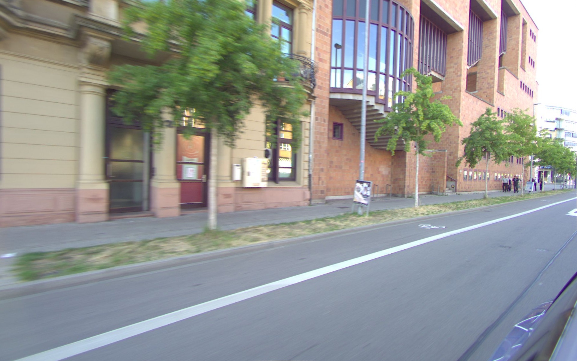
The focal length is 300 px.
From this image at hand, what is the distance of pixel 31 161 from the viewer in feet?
23.0

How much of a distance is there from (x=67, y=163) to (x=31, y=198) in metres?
1.05

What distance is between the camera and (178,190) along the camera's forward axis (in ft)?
32.1

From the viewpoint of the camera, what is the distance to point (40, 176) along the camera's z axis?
7.13 meters

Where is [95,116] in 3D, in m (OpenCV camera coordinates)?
(-4.82, -1.48, 7.60)

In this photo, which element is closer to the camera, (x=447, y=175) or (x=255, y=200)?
(x=255, y=200)

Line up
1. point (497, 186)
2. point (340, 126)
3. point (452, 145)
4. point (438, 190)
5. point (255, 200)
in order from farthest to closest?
1. point (497, 186)
2. point (452, 145)
3. point (438, 190)
4. point (340, 126)
5. point (255, 200)

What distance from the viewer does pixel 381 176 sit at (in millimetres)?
18651

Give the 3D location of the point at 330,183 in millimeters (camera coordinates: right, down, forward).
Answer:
(2403, 352, 15639)

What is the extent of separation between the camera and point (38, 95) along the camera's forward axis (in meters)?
7.03

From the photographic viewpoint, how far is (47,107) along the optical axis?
7.15m

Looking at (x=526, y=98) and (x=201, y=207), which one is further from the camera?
(x=526, y=98)

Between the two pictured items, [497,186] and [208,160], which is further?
[497,186]

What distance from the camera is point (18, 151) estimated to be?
270 inches

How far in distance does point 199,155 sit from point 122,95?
4278 mm

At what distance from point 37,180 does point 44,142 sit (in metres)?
0.87

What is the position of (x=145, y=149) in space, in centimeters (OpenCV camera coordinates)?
(-420, -79, 898)

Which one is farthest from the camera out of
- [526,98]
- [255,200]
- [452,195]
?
[526,98]

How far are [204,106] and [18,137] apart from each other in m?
4.71

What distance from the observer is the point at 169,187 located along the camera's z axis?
8.80m

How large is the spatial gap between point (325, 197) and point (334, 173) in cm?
138

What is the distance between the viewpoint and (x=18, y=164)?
6853 millimetres

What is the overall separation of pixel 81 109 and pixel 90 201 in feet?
7.46
